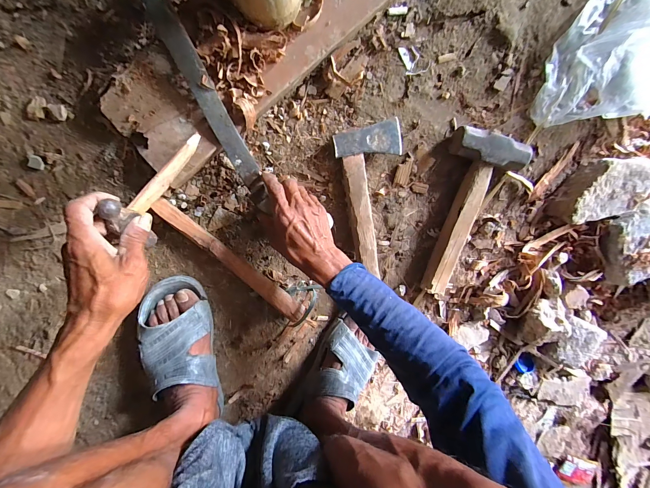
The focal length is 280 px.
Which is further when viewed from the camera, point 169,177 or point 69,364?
point 169,177

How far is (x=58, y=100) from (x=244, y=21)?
279mm

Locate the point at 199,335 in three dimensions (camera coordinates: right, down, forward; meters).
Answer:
(-0.190, 0.139, 0.425)

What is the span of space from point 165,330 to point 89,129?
1.004 ft

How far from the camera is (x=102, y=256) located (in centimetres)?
27.4

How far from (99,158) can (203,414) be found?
395 millimetres

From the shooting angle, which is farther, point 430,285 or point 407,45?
point 430,285

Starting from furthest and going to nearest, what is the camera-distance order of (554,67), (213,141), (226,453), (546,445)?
(546,445), (554,67), (213,141), (226,453)

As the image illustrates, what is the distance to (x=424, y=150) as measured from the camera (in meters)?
0.453

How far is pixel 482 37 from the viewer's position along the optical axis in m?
0.427

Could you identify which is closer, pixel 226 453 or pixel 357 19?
pixel 226 453

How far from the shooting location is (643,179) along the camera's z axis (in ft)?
1.566

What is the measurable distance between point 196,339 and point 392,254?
34.6 cm

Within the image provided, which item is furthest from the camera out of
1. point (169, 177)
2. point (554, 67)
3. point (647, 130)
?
point (647, 130)

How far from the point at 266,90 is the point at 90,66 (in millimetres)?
239

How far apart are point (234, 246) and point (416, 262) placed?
1.061 feet

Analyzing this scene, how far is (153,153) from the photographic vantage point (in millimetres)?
388

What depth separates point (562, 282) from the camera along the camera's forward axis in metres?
0.545

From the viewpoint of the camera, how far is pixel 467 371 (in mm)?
305

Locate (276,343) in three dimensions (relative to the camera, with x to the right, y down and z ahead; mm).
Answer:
(-84, 173, 488)

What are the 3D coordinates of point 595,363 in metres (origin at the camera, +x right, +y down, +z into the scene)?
(0.601, 0.266, 0.625)

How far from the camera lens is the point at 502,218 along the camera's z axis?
51.2 centimetres

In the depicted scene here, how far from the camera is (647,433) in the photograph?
2.120 ft
